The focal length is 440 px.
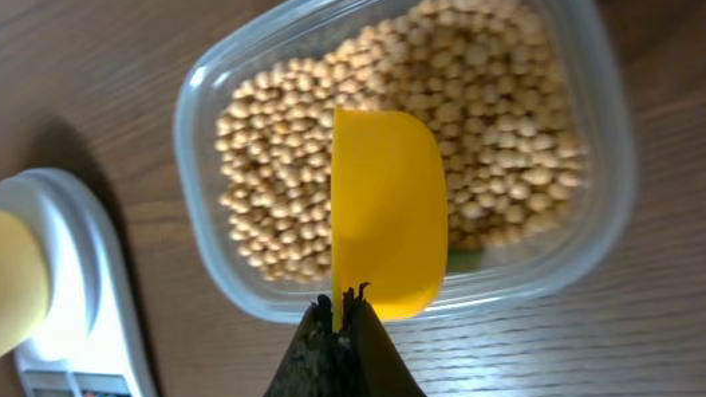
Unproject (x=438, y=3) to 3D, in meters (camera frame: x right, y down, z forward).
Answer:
(0.030, -0.068, 0.150)

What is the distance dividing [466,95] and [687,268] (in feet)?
0.36

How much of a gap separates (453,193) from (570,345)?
3.63 inches

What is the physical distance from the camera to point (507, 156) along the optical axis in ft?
0.52

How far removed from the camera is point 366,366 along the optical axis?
0.07 meters

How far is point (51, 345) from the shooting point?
31.4 centimetres

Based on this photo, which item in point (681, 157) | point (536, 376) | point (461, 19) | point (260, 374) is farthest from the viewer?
point (260, 374)

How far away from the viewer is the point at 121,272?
304mm

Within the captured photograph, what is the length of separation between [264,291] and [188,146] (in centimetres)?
7.0

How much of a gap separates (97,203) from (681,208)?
0.34 m

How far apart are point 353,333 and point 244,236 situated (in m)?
0.12

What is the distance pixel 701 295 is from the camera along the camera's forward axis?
177 mm

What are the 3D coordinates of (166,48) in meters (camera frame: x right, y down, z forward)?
(-0.122, -0.098, 0.275)

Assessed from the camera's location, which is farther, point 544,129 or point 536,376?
point 536,376

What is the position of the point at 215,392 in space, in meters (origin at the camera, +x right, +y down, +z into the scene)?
(-0.095, 0.132, 0.295)

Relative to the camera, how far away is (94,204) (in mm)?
303

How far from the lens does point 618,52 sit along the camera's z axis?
0.577 feet

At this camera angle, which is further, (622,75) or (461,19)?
(622,75)

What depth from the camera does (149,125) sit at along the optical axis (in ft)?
0.95

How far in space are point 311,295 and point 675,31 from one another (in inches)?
6.78

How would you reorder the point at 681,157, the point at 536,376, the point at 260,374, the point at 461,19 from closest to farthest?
the point at 461,19 → the point at 681,157 → the point at 536,376 → the point at 260,374

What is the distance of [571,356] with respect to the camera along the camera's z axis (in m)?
0.20
